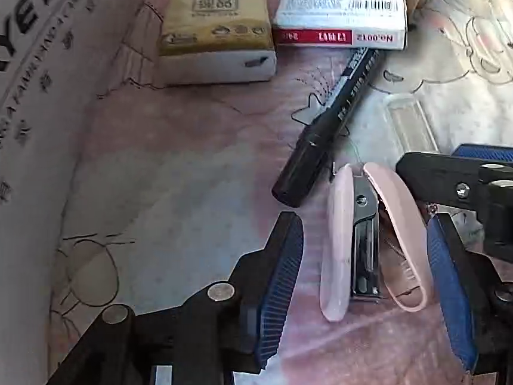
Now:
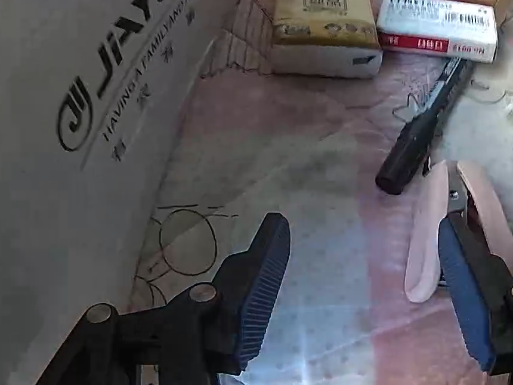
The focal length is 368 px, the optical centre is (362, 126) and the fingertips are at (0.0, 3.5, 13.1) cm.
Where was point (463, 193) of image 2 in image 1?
[373, 198]
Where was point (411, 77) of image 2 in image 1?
[314, 74]
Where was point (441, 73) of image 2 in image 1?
[346, 67]
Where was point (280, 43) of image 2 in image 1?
[166, 54]
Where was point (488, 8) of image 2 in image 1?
out of view
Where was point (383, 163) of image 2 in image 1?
[279, 174]
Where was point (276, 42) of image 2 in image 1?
[163, 53]
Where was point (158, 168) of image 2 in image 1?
[59, 198]
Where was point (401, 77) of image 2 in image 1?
[302, 75]
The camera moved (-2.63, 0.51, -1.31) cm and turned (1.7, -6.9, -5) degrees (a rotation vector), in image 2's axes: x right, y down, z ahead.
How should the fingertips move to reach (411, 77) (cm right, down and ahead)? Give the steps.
Match in image 1: (314, 74)
Lens distortion: small
With the camera's turn undone = (314, 74) rotated by (-1.7, 6.9, 5) degrees = (363, 83)
Disparity in x = 363 - 411 = -48 px
Pixels from centre = 363 - 362 = 1 px
Depth = (focal length * move right - pixels from centre * move ahead) / disparity = (368 * (-2.63) - 1 * (-1.31)) / (-48) = (-967.84 - (-1.31)) / (-48) = -966.53 / (-48) = 20.1 cm
Right of the camera = (x - centre x) * depth / focal length = (411 - 362) * 20.1 / 368 = 2.7 cm
Down from the camera = (y - centre y) * depth / focal length = (77 - 126) * 20.1 / 368 = -2.7 cm
From the fingertips = (right, down, depth) - fingertips = (2.7, -2.7, 20.1) - (0.0, 3.5, 13.1) = (2.7, -6.2, 7.0) cm
Would closing now pinch that exact spot? no
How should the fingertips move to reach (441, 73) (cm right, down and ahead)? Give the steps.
Match in image 1: (346, 67)
Lens distortion: small
With the camera's turn undone = (346, 67) rotated by (-1.7, 6.9, 5) degrees = (395, 79)
Disparity in x = 395 - 441 = -46 px
Pixels from centre = 395 - 362 = 33 px
Depth = (focal length * move right - pixels from centre * move ahead) / disparity = (368 * (-2.63) - 33 * (-1.31)) / (-46) = (-967.84 - (-43.23)) / (-46) = -924.61 / (-46) = 20.1 cm
Right of the camera = (x - centre x) * depth / focal length = (441 - 362) * 20.1 / 368 = 4.3 cm
Down from the camera = (y - centre y) * depth / focal length = (73 - 126) * 20.1 / 368 = -2.9 cm
From the fingertips = (right, down, depth) - fingertips = (4.3, -2.9, 20.1) - (0.0, 3.5, 13.1) = (4.3, -6.4, 7.0) cm
Would closing now pinch that exact spot? no
